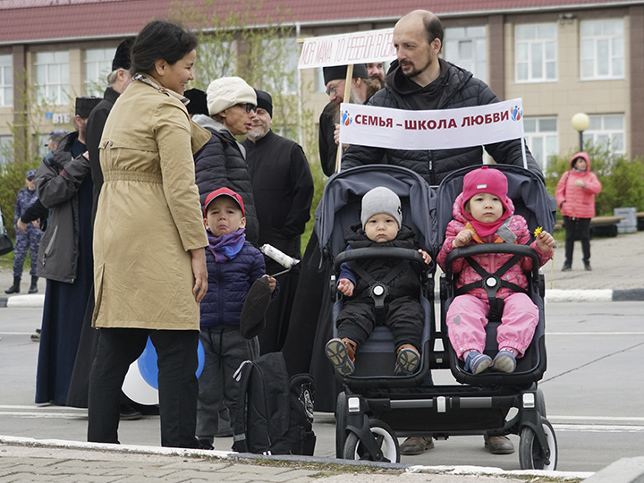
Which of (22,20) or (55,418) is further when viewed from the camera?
(22,20)

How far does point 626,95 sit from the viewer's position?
43427mm

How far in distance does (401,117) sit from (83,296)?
287 cm

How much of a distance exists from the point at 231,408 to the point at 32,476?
6.03ft

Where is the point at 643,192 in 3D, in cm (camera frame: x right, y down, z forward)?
(983, -149, 3249)

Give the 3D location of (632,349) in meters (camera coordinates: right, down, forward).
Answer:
(2.77, 0.96, 9.48)

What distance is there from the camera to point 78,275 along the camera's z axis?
7.18 meters

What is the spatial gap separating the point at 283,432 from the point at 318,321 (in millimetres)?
1480

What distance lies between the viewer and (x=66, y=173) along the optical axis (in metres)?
7.14

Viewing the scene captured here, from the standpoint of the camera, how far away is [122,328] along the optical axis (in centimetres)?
489

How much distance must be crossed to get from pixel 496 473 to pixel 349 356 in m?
0.91

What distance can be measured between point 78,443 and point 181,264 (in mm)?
955

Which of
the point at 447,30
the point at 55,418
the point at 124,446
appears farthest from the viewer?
the point at 447,30

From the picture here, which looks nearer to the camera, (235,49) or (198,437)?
(198,437)

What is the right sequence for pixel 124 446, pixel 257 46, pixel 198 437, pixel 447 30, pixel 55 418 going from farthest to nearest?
pixel 447 30 > pixel 257 46 > pixel 55 418 > pixel 198 437 > pixel 124 446

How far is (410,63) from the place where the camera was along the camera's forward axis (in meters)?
5.49

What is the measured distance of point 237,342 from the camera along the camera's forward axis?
5.91 m

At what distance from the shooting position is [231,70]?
28.1 metres

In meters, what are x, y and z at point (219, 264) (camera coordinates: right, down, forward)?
(-0.57, 0.13, 5.88)

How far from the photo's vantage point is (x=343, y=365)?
15.3 feet

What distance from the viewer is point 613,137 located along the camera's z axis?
43864 millimetres

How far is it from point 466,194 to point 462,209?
92 mm

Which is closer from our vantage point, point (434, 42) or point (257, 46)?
point (434, 42)
